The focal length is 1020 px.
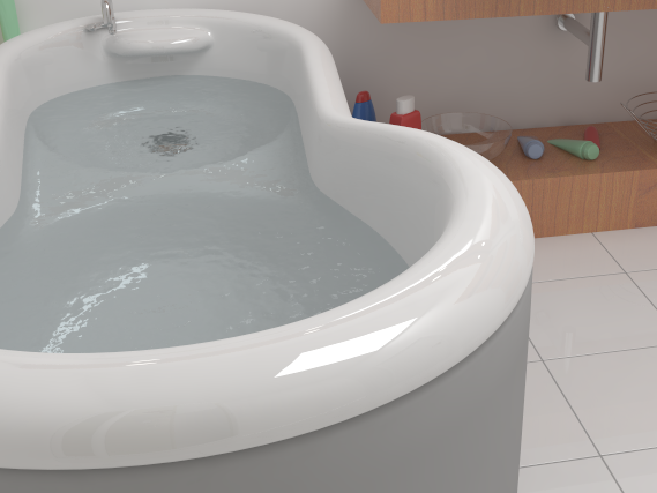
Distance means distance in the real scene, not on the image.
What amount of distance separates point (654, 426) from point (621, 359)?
0.24 m

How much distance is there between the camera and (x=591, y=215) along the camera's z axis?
105 inches

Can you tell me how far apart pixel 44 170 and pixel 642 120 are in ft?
5.71

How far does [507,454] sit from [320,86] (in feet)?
3.13

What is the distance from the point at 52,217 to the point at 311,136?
49 cm

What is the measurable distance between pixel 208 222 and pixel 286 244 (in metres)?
0.17

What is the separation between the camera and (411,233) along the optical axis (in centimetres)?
161

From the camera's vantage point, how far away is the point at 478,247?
1.22 meters

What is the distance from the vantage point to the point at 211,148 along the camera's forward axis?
2126 millimetres

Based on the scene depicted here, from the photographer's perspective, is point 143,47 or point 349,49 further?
point 349,49

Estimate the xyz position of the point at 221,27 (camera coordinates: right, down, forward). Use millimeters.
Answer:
(-253, -523, 2522)

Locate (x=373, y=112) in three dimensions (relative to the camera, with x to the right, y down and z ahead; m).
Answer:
(0.12, -0.35, 2.70)

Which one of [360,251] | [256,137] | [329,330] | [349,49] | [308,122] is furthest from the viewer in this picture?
[349,49]

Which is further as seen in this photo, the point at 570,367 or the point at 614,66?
the point at 614,66

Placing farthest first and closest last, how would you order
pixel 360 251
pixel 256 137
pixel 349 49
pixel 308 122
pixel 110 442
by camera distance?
pixel 349 49
pixel 256 137
pixel 308 122
pixel 360 251
pixel 110 442

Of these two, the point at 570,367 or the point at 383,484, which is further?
the point at 570,367

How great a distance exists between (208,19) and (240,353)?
1652mm

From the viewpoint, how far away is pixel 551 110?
9.55 ft

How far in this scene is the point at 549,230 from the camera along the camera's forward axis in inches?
105

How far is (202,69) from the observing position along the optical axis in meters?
2.56

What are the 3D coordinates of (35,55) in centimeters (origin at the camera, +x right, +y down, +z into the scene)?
(-64, -42, 237)

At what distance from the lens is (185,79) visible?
2.54 meters

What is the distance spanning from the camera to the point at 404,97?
2.57m
